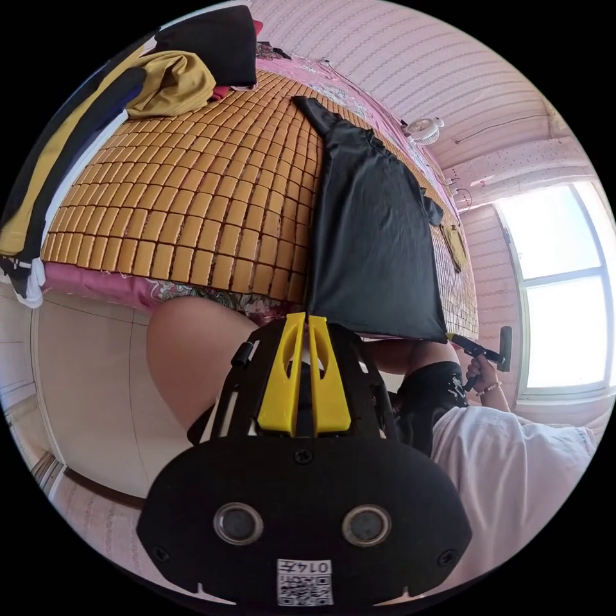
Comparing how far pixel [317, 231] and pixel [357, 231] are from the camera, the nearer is pixel [317, 231].
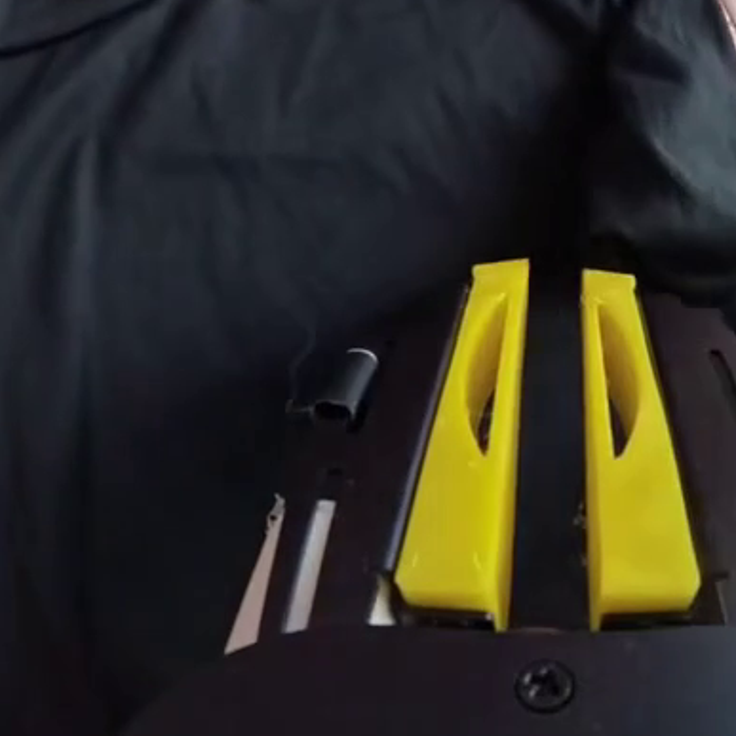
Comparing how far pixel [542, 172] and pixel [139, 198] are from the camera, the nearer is pixel [139, 198].
